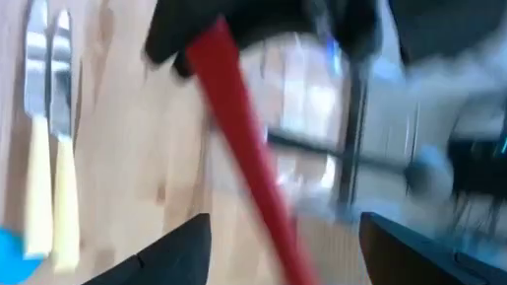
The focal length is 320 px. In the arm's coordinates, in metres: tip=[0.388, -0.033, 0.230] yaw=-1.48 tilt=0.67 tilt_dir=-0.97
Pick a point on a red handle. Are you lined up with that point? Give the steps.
Red handle: pixel (255, 178)
Going straight down, the gripper lands at: (131, 182)
Gap right in the image ≈ 0.004 m
Gap up in the image ≈ 0.016 m
Image right, in the arm's axes = (cos(yaw), sin(yaw)) = (cos(-1.48), sin(-1.48)) = (0.091, -0.996)
Image up, in the arm's axes = (-sin(yaw), cos(yaw)) = (0.996, 0.091)
Move = gap right × image right + gap up × image up = 0.004 × (0.091, -0.996) + 0.016 × (0.996, 0.091) = (0.016, -0.003) m
Target = tip + move = (0.388, -0.033) + (0.016, -0.003) = (0.404, -0.036) m
Length of the move = √(0.016² + (-0.003)²) = 0.016 m
Lined up (within 0.02 m)? 0.016 < 0.02, so yes
